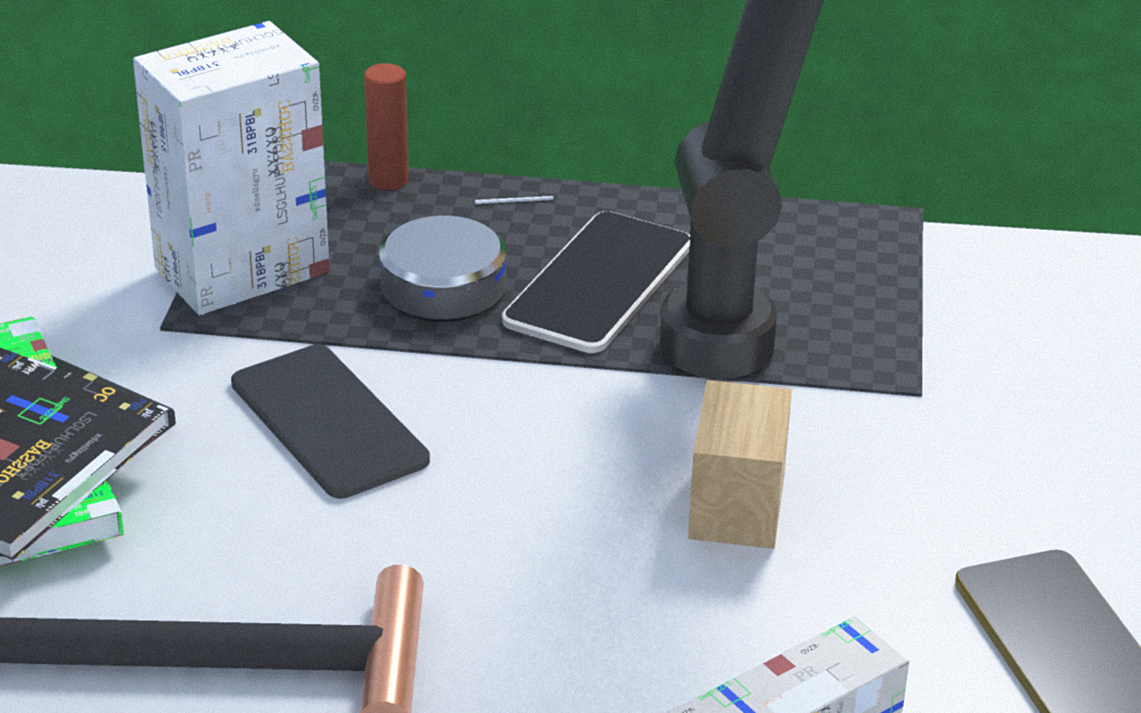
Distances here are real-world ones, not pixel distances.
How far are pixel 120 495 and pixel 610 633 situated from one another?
314 mm

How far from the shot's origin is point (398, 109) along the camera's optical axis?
1644 millimetres

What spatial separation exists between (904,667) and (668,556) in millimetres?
179

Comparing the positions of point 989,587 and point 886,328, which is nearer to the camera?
point 989,587

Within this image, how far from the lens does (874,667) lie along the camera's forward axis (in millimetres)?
1227

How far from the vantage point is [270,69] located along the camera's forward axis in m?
1.487

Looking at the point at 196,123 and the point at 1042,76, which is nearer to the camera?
the point at 196,123

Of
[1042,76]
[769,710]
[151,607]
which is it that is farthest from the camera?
[1042,76]

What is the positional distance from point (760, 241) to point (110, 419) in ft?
1.611

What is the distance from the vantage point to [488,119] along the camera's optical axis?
2.053 m

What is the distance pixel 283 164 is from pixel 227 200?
0.145 ft

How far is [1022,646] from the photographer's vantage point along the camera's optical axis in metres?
1.286

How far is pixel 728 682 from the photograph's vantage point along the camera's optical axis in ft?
3.990

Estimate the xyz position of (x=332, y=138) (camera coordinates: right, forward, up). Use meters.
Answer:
(-0.213, 2.079, 0.195)

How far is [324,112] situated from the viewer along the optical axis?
206.5 centimetres

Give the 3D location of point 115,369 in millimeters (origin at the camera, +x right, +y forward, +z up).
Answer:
(-293, 1499, -8)

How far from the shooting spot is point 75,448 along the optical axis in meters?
1.361

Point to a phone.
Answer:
[330,421]
